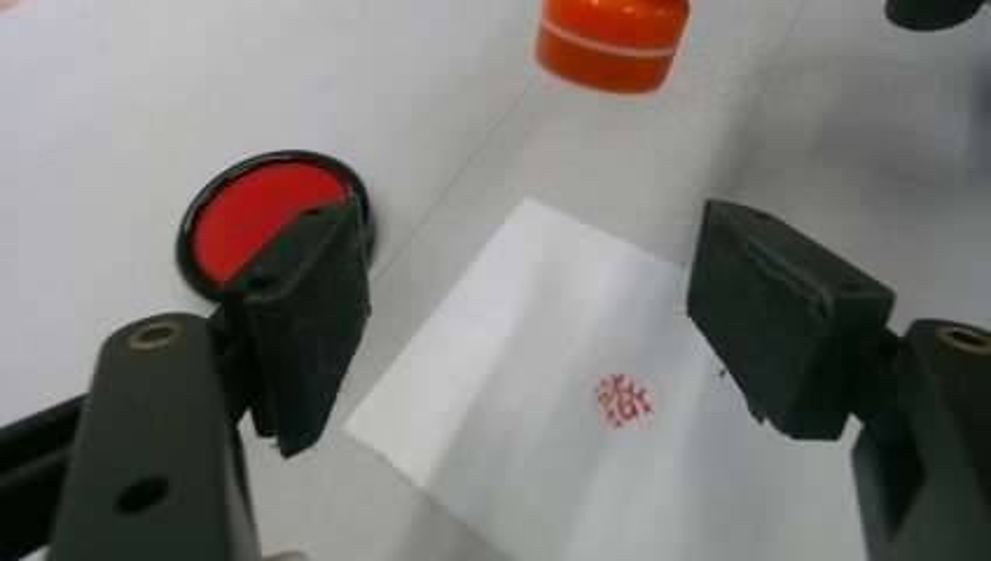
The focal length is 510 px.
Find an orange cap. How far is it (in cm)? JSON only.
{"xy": [606, 40], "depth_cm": 8.7}
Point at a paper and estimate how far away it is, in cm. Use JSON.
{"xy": [552, 410], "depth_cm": 15.2}
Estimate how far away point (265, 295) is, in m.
0.07
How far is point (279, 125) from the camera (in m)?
0.22
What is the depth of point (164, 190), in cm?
20.7
